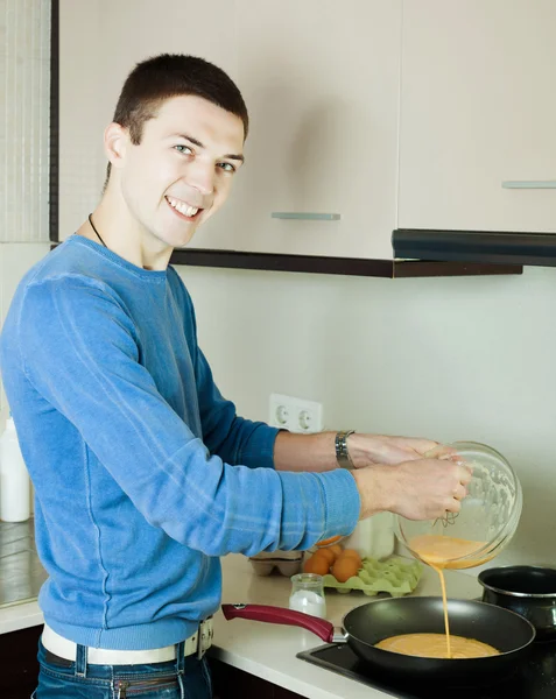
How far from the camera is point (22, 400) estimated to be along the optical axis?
137 cm

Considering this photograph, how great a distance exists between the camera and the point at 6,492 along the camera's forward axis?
2.27m

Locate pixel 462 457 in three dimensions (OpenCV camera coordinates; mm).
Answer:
(280, 164, 1564)

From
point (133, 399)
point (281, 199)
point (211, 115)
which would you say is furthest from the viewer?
point (281, 199)

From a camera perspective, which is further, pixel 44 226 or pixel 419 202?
pixel 44 226

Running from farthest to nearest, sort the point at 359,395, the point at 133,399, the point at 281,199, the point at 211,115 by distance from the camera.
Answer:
the point at 359,395 > the point at 281,199 > the point at 211,115 > the point at 133,399

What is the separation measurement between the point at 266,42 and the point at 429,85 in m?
0.40

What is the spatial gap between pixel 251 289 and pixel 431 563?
1.02 m

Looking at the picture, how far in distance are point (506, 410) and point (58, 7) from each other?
1324 mm

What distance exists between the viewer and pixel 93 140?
2.27m

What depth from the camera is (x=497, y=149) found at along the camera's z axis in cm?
150

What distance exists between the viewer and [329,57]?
1721 mm

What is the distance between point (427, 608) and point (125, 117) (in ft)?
3.01

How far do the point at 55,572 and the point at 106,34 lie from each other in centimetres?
125

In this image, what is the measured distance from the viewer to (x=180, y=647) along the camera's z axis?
4.82ft

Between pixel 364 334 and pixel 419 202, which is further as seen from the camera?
pixel 364 334

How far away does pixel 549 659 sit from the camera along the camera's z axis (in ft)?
5.24

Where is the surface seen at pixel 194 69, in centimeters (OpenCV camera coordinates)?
(-12, -40, 148)

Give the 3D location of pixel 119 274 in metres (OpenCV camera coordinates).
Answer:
(-0.22, -0.11, 1.44)

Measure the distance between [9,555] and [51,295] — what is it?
95 centimetres

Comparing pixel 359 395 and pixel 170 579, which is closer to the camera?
pixel 170 579

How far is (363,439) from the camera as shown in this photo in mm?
1693

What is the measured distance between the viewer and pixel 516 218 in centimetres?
149
